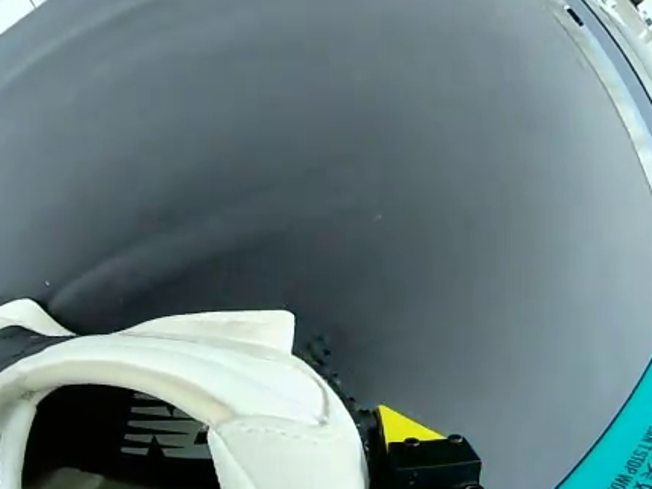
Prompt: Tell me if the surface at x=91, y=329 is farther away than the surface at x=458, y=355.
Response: No

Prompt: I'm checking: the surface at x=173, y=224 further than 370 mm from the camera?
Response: No

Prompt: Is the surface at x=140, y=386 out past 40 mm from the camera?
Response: Yes

